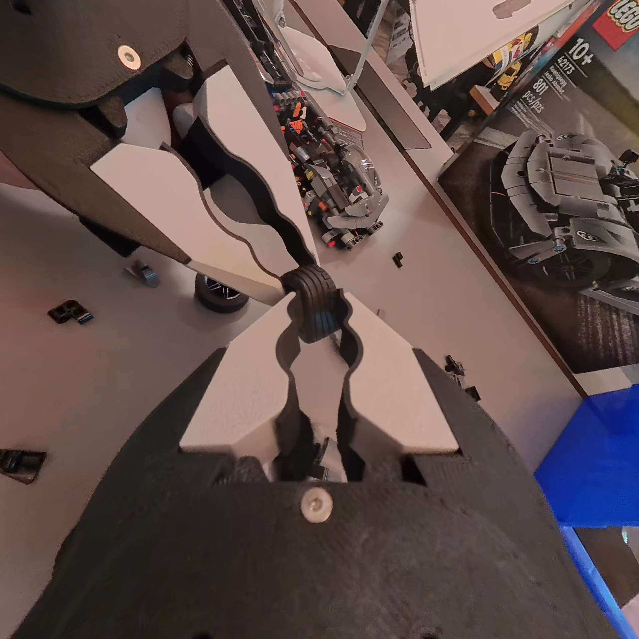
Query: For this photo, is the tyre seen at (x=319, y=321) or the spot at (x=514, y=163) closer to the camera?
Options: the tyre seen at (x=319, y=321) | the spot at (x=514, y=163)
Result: the tyre seen at (x=319, y=321)
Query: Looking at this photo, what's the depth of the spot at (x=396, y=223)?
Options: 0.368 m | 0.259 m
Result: 0.368 m
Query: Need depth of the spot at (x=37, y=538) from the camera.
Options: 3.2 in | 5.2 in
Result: 5.2 in
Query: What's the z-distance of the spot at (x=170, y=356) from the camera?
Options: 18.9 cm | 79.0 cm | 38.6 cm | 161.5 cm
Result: 18.9 cm
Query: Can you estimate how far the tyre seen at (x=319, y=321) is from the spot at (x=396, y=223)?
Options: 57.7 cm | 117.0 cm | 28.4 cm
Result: 28.4 cm
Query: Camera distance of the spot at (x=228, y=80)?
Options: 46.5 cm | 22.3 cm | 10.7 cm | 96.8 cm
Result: 10.7 cm
